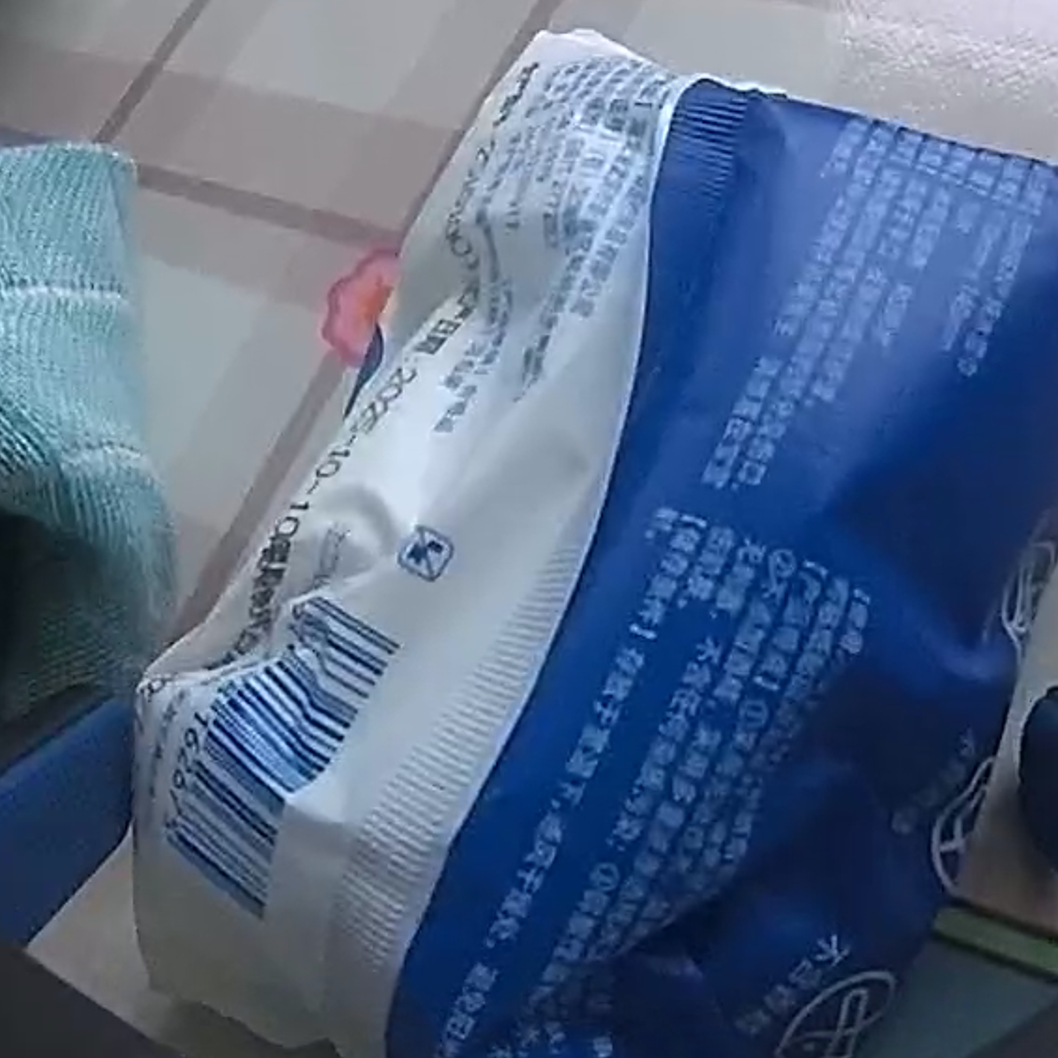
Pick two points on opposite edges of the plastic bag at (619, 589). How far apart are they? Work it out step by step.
Physical size: about 7.7 cm
Edges: (293, 489), (1005, 709)
Size in pixels = sqrt((1005 - 293)^2 + (709 - 489)^2) = 745 px
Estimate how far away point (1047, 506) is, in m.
0.135
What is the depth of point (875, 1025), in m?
0.135
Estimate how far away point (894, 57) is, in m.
0.219
